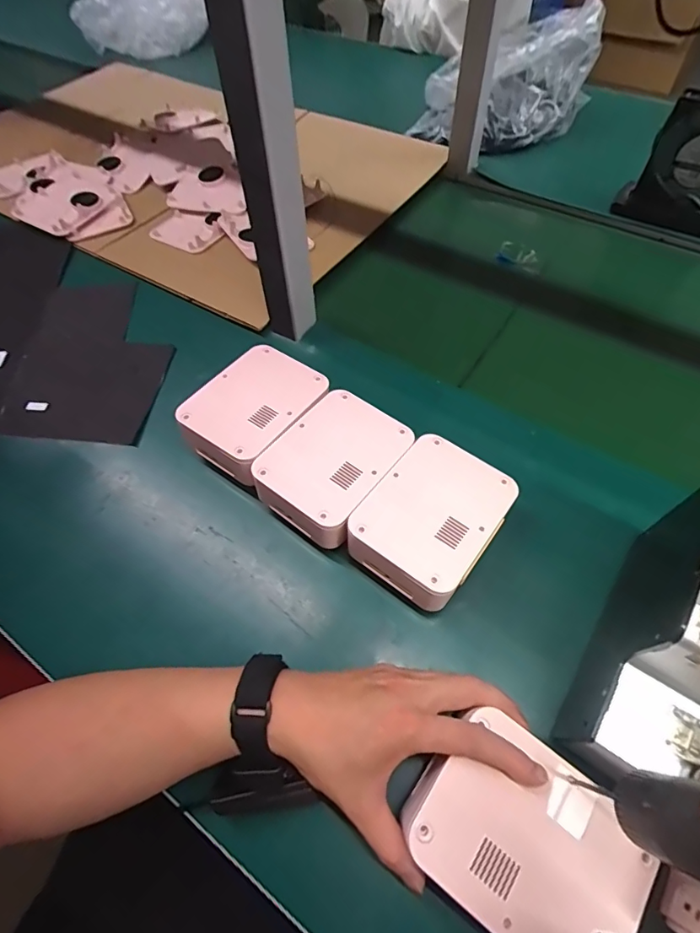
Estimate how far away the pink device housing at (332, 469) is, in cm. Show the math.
Endpoints: (367, 403), (284, 520)
Physical size ≈ 13.4 cm
Size in the image = √((367 - 284)² + (520 - 403)²) = 143 px
Focal length ≈ 470 px
Distance from the camera = focal length × physical size / size in the image = 470 × 13.4 / 143 = 44.0 cm
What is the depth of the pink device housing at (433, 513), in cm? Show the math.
Endpoints: (476, 457), (384, 581)
Physical size ≈ 13.3 cm
Size in the image = √((476 - 384)² + (581 - 457)²) = 154 px
Distance from the camera = focal length × physical size / size in the image = 470 × 13.3 / 154 = 40.6 cm
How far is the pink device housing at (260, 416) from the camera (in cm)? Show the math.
Endpoints: (286, 354), (206, 459)
Physical size ≈ 13.2 cm
Size in the image = √((286 - 206)² + (459 - 354)²) = 132 px
Distance from the camera = focal length × physical size / size in the image = 470 × 13.2 / 132 = 47.0 cm
